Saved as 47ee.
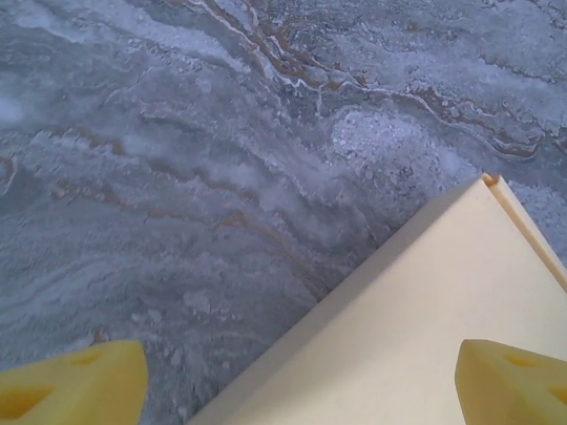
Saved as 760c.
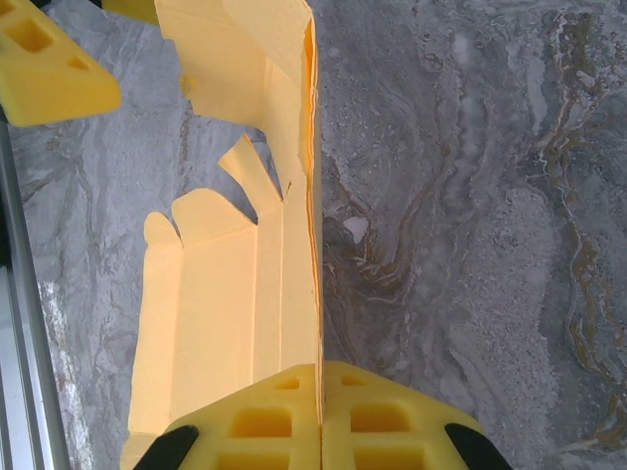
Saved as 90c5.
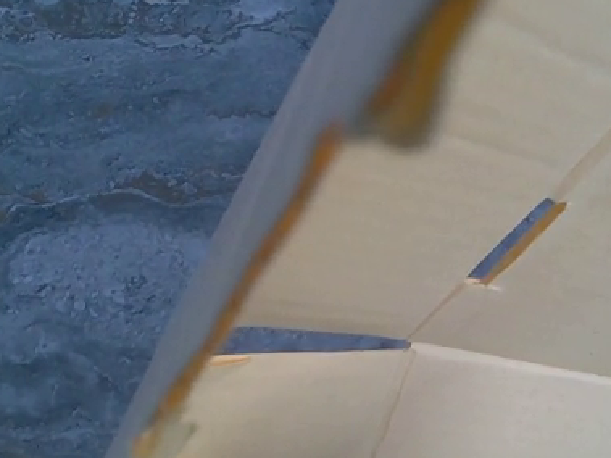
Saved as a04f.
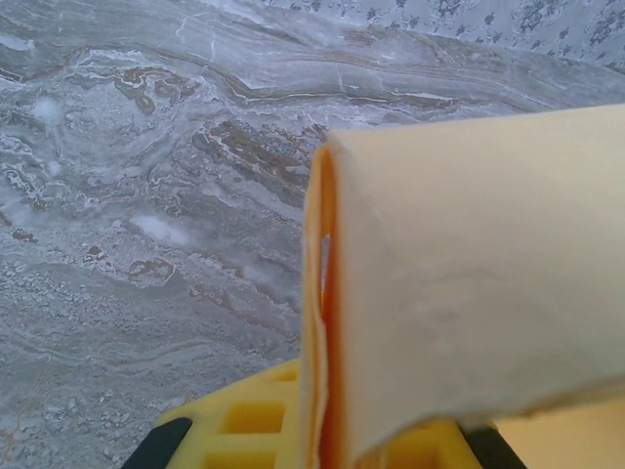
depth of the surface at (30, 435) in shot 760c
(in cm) 31.8 cm
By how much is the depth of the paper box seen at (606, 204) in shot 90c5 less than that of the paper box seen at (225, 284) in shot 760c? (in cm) 16.4 cm
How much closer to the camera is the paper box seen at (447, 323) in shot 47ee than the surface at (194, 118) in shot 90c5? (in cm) 14.6 cm
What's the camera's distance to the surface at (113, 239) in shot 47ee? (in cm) 14.9 cm
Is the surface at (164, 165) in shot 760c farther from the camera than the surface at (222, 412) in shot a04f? yes
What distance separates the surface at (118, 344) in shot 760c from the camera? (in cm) 32.9 cm
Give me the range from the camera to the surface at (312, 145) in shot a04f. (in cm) 27.6 cm
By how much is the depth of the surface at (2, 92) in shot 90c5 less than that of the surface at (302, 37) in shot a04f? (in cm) 8.3 cm
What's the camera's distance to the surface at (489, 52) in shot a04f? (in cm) 43.0 cm
